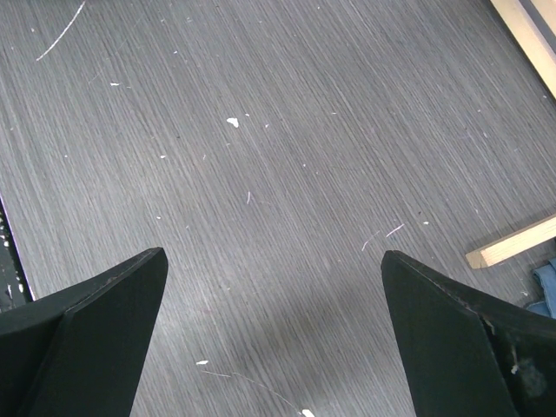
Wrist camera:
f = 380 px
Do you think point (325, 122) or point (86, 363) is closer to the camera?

point (86, 363)

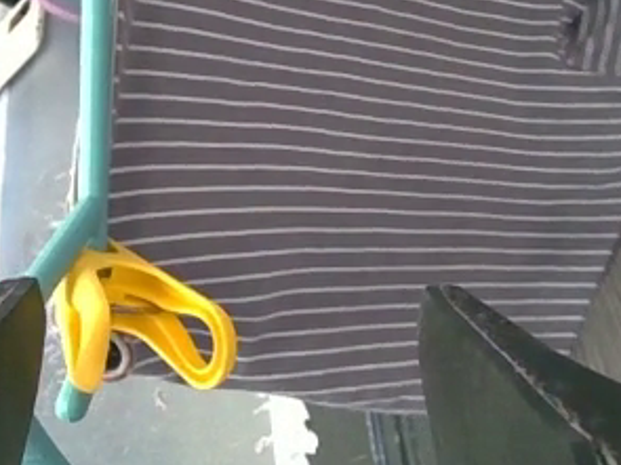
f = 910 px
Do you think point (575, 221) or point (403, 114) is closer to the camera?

point (403, 114)

